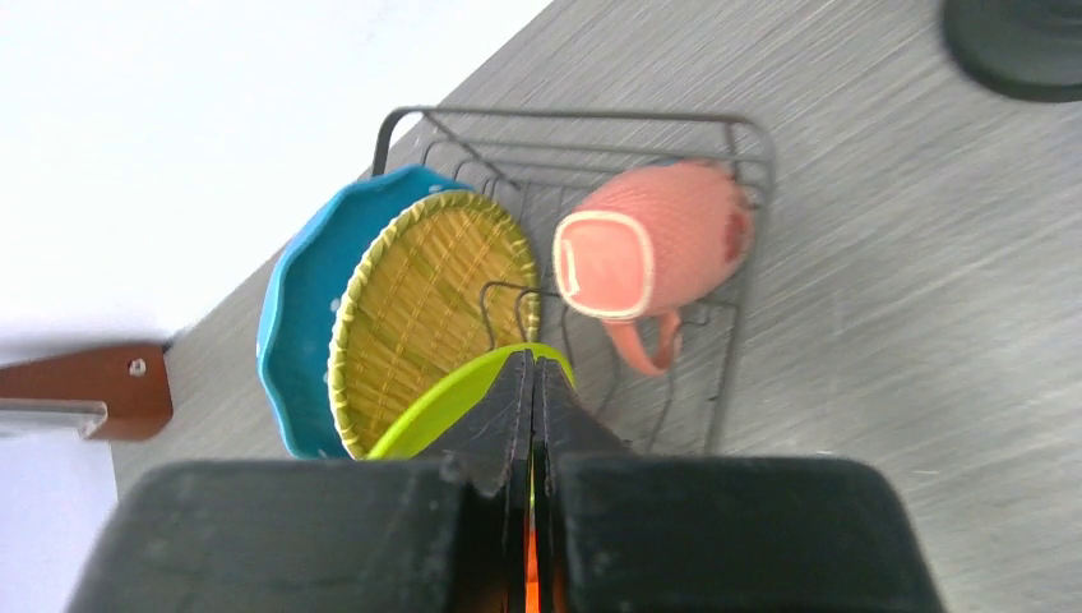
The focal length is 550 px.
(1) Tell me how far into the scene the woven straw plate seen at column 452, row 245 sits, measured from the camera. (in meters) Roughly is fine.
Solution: About 0.33 m
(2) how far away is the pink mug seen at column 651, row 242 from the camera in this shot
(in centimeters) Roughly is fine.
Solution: About 23 cm
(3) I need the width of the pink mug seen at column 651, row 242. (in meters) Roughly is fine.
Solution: About 0.07 m
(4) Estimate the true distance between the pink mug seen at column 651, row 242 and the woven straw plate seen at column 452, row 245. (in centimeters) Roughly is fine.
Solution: About 14 cm
